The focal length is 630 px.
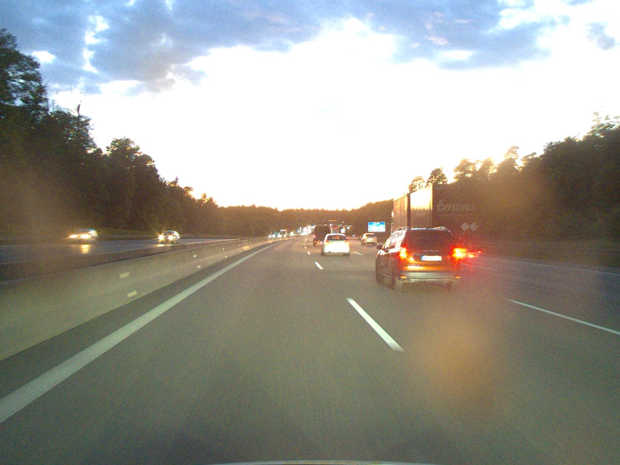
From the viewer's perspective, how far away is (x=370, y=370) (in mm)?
7024

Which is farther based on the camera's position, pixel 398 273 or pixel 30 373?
pixel 398 273

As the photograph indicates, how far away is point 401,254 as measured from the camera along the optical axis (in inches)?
593

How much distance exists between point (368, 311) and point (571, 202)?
67.4 meters

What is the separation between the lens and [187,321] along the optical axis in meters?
10.6

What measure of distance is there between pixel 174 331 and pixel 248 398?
404 cm

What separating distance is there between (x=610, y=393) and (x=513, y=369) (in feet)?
4.06

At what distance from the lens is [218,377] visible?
670 centimetres

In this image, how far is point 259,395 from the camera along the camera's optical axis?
594cm

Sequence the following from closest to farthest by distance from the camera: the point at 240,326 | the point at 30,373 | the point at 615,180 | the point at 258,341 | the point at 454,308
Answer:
the point at 30,373 < the point at 258,341 < the point at 240,326 < the point at 454,308 < the point at 615,180

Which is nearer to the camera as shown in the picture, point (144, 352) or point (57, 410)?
point (57, 410)

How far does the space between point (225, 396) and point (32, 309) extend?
13.1 ft

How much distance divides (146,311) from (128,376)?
551 centimetres

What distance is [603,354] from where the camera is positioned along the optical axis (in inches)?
319

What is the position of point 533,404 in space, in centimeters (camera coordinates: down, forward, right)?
(150, 578, 205)

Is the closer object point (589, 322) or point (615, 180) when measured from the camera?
point (589, 322)

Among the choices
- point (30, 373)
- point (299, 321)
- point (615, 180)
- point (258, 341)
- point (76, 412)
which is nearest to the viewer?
point (76, 412)

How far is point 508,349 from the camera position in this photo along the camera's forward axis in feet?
27.8

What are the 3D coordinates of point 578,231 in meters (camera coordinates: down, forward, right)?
(-0.12, 60.37, 25.71)

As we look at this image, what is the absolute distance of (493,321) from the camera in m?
11.1

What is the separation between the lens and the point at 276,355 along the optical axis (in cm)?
783

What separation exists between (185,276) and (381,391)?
14.9 m

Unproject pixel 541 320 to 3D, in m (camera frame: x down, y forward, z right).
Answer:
(1.50, 11.30, 4.16)
